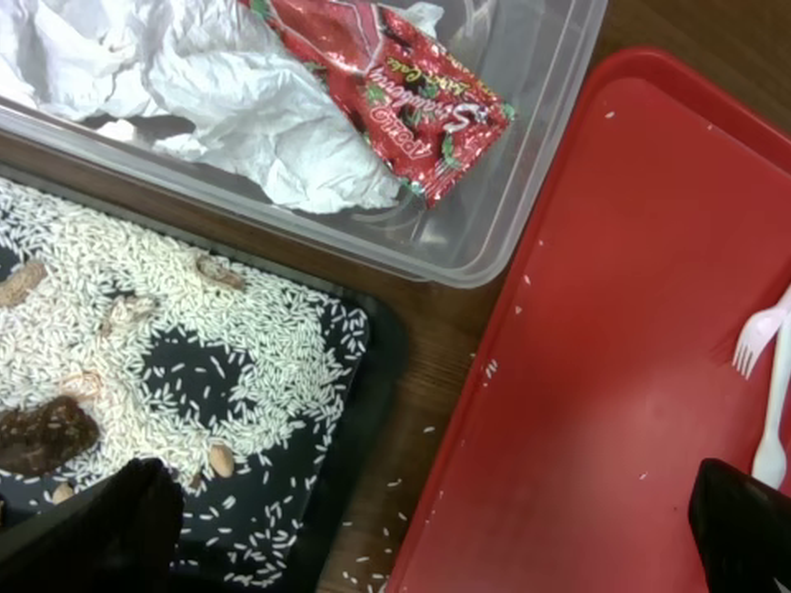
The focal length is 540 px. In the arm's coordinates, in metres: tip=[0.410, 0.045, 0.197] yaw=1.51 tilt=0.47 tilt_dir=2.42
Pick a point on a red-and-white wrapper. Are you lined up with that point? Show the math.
Red-and-white wrapper: at (401, 83)
Going straight down, the gripper lands at: (320, 327)
Error right in the image ≈ 0.031 m
Error up in the image ≈ 0.115 m
Image right, in the arm's axes = (cos(yaw), sin(yaw)) = (cos(1.51), sin(1.51)) = (0.061, 0.998)
Image up, in the arm's axes = (-sin(yaw), cos(yaw)) = (-0.998, 0.061)
Move = error right * image right + error up * image up = 0.031 * (0.061, 0.998) + 0.115 * (-0.998, 0.061) = (-0.113, 0.038) m
Target = tip + move = (0.410, 0.045) + (-0.113, 0.038) = (0.297, 0.083) m
Length of the move = sqrt((-0.113)^2 + 0.038^2) = 0.119 m
Lined up (within 0.02 m)? 0.119 >= 0.02, so no
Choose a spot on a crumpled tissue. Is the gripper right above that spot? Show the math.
Crumpled tissue: at (238, 83)
Going straight down, the gripper lands at: (320, 327)
Error right in the image ≈ -0.037 m
Error up in the image ≈ 0.111 m
Image right, in the arm's axes = (cos(yaw), sin(yaw)) = (cos(1.51), sin(1.51)) = (0.061, 0.998)
Image up, in the arm's axes = (-sin(yaw), cos(yaw)) = (-0.998, 0.061)
Move = error right * image right + error up * image up = -0.037 * (0.061, 0.998) + 0.111 * (-0.998, 0.061) = (-0.113, -0.030) m
Target = tip + move = (0.410, 0.045) + (-0.113, -0.030) = (0.297, 0.015) m
Length of the move = sqrt((-0.113)^2 + (-0.030)^2) = 0.117 m
Lined up (within 0.02 m)? 0.117 >= 0.02, so no
